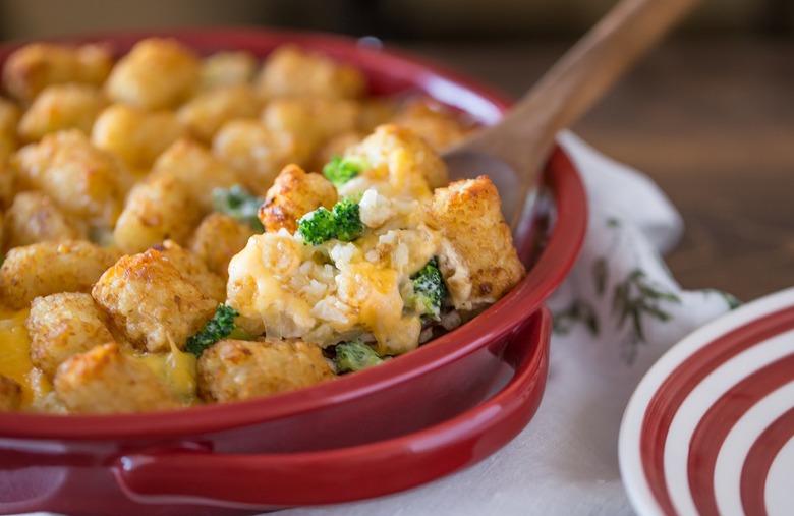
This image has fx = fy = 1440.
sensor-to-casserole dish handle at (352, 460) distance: 344 mm
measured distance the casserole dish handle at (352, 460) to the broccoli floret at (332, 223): 69 mm
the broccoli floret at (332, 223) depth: 381 mm
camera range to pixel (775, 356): 404 mm
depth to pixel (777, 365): 403 mm
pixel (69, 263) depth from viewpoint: 405 mm
